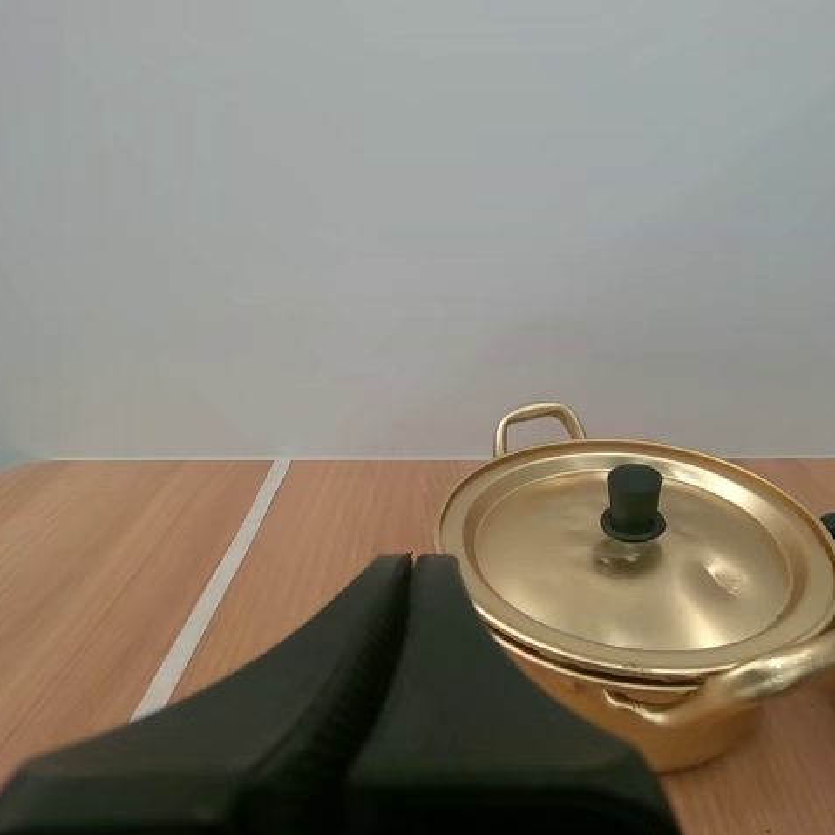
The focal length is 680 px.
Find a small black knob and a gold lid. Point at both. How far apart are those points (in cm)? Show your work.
Small black knob: at (631, 499), depth ~ 27.6 cm
Gold lid: at (685, 558), depth ~ 27.4 cm
Offset across the image ~ 3.2 cm
Depth offset = 27.6 - 27.4 = 0.2 cm
Straight-line distance = sqrt(offset across the image**2 + depth offset**2) = sqrt(3.2**2 + 0.2**2) = 3.2 cm
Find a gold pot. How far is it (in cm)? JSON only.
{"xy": [668, 722], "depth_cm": 22.1}
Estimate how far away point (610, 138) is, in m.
0.408
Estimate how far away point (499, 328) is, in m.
0.463
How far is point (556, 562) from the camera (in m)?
0.275
